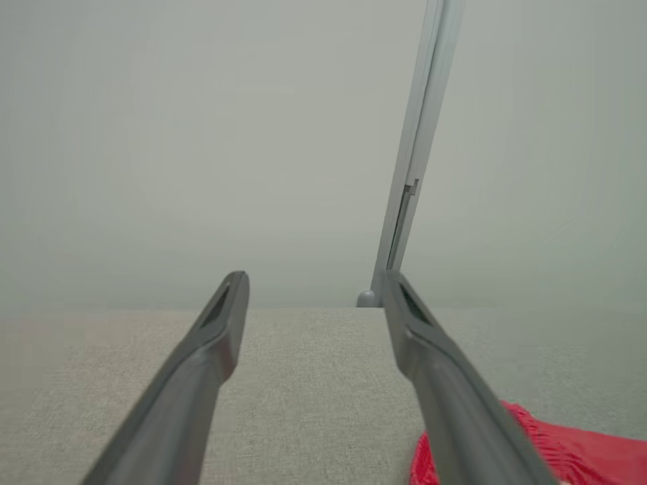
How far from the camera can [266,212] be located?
0.655 m

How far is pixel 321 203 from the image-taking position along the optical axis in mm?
668

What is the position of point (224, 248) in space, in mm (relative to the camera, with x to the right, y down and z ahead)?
(-199, 12, 665)

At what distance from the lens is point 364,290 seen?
76.4 cm

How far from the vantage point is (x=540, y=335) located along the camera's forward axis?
43.0cm

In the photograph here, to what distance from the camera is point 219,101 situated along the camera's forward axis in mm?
570

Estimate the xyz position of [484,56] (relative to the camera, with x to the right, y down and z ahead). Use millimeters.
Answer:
(302, -351, 626)

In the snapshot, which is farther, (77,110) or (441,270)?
(441,270)

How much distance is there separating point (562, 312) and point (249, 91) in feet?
2.065

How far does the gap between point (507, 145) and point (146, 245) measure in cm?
75.9

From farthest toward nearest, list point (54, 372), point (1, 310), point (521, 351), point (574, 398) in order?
point (1, 310) > point (521, 351) > point (574, 398) > point (54, 372)

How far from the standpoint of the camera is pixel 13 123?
521mm

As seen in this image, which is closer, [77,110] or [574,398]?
[574,398]

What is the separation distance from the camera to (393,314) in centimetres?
8.9

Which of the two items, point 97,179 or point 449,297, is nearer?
point 97,179

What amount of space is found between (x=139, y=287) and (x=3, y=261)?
24.1cm

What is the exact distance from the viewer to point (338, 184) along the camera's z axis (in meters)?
0.661

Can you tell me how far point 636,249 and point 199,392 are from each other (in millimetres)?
1165

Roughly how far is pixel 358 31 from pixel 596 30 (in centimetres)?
48.1

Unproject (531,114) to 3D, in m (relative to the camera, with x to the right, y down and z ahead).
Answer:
(0.427, -0.264, 0.679)

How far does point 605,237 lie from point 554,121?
1.180 ft

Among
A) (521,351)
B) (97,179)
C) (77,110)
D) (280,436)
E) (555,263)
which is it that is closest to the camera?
(280,436)

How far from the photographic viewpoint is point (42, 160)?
548 millimetres
